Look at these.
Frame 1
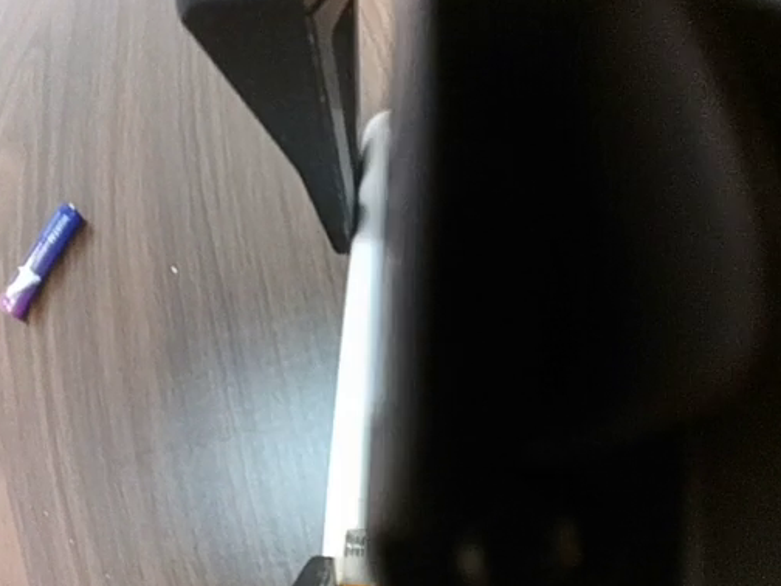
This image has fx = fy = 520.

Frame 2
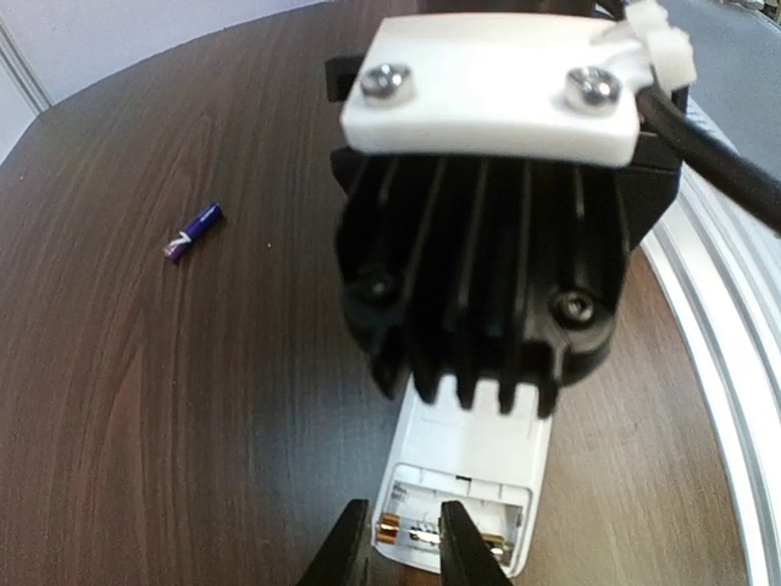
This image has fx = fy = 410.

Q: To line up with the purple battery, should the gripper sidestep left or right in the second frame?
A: Left
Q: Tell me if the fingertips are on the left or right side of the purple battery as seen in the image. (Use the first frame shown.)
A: Right
